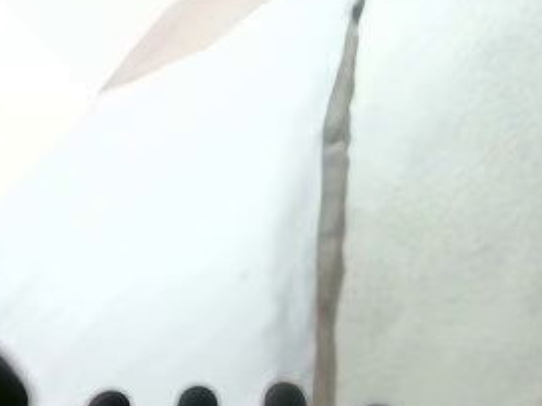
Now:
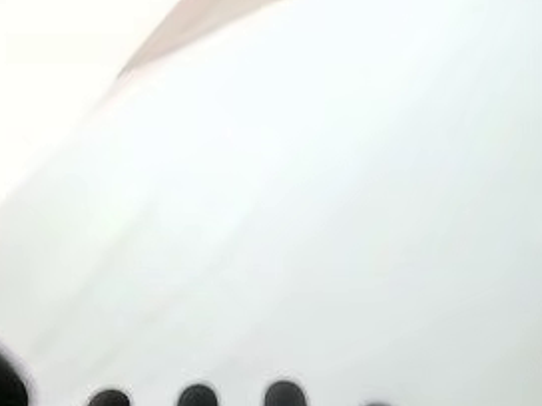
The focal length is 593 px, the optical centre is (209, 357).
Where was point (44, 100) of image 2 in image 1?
[50, 100]
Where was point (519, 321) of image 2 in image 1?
[221, 334]
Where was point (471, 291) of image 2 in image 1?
[204, 315]
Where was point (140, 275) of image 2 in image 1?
[54, 290]
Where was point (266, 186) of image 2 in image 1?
[132, 231]
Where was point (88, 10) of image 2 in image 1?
[91, 15]
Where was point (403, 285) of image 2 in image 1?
[177, 309]
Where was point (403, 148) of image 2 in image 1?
[200, 215]
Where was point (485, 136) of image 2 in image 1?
[236, 214]
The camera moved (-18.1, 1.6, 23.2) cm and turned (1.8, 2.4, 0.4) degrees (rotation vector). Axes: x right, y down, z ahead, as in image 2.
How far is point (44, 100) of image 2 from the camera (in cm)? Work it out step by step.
Match in image 1: (50, 100)
Lens distortion: small
Without the rotation = (50, 100) rotated by (-1.8, -2.4, -0.4) degrees = (24, 120)
Parallax in x = 24 - 44 = -20 px
Pixels from centre = 24 - 209 = -185 px
Depth = (focal length * move right - pixels from centre * move ahead) / parallax = (593 * (-18.1) - (-185) * 23.2) / (-20) = (-10733.3 - (-4292)) / (-20) = -6441.3 / (-20) = 322.1 cm
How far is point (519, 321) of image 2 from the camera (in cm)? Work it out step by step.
Match in image 1: (221, 334)
Lens distortion: small
Without the rotation = (221, 334) rotated by (-1.8, -2.4, -0.4) degrees = (196, 353)
Parallax in x = 196 - 519 = -323 px
Pixels from centre = 196 - 209 = -13 px
Depth = (focal length * move right - pixels from centre * move ahead) / parallax = (593 * (-18.1) - (-13) * 23.2) / (-323) = (-10733.3 - (-301.6)) / (-323) = -10431.7 / (-323) = 32.3 cm
